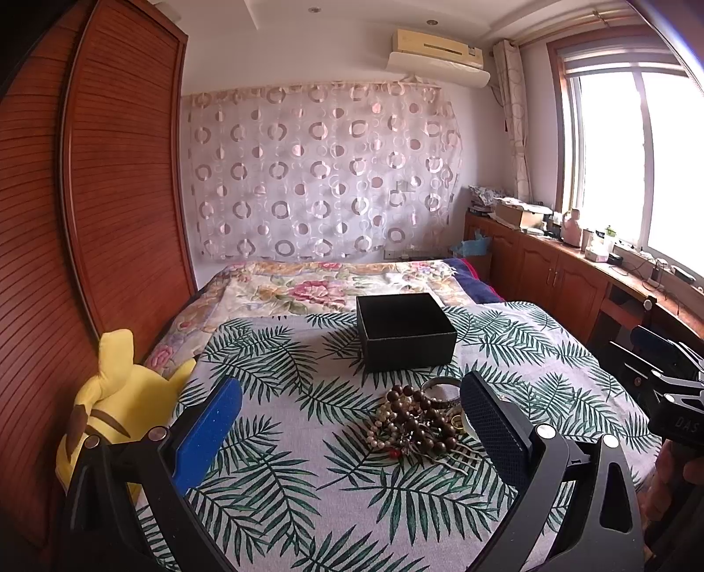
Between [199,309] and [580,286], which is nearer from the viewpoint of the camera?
[199,309]

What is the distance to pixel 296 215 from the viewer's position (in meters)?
2.094

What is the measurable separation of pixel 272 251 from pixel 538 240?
2.024 m

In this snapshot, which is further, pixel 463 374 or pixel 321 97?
pixel 321 97

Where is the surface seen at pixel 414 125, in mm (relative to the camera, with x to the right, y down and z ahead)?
(514, -1433, 1847)

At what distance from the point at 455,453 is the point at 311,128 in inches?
86.82

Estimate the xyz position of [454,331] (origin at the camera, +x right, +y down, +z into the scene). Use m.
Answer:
(0.144, 0.045, 0.359)

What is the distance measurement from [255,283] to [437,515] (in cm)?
129.6

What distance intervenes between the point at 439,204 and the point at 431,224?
195mm

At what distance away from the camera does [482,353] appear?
395mm

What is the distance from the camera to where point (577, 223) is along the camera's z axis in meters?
1.210

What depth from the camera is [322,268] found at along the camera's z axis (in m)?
1.543

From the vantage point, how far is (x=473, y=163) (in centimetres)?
203.5

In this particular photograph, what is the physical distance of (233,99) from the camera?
62.22 inches

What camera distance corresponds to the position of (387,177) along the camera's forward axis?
2.040m

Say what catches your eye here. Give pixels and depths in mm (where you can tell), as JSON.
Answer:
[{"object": "yellow plush toy", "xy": [119, 405]}, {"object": "wooden wardrobe", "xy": [110, 176]}, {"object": "open black box", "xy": [405, 330]}, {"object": "floral quilt", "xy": [326, 286], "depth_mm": 1350}]

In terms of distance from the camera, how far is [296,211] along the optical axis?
2.079 m

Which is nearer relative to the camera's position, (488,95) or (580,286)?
(580,286)
